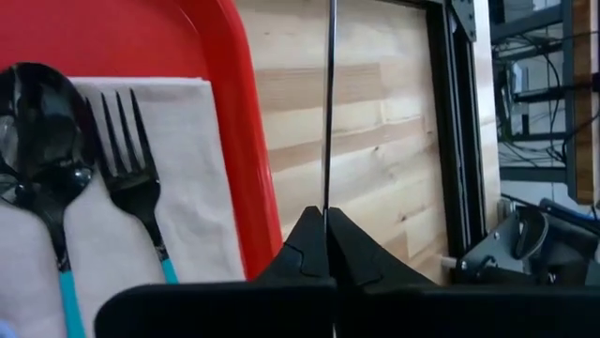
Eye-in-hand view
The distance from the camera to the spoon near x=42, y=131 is 0.126 m.
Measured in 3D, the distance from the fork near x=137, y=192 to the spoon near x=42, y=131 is 0.052 m.
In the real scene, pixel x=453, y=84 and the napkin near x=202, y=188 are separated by 0.329 m, point to point.
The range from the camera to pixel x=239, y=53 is 0.187 m.
